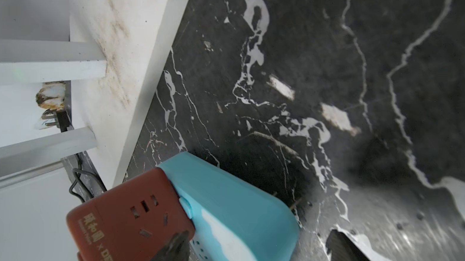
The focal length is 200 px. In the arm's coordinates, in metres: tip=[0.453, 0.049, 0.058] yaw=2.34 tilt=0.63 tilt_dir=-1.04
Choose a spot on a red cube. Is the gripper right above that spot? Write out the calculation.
Red cube: pixel (121, 226)
Going straight down, the gripper lands at: (260, 242)
Gap right in the picture ≈ -0.083 m
Gap up in the picture ≈ -0.013 m (measured parallel to the ground, though from here the point appears above the landing spot)
Picture right, in the arm's axes = (cos(yaw), sin(yaw)) = (cos(2.34), sin(2.34)) = (-0.696, 0.718)
Picture up, in the arm's axes = (-sin(yaw), cos(yaw)) = (-0.718, -0.696)
Move = gap right × picture right + gap up × picture up = -0.083 × (-0.696, 0.718) + (-0.013) × (-0.718, -0.696) = (0.067, -0.051) m
Goal = tip + move = (0.453, 0.049) + (0.067, -0.051) = (0.520, -0.002) m
Length of the move = √(0.067² + (-0.051)²) = 0.084 m
Lined up (within 0.02 m)? 0.084 ≥ 0.02, so no
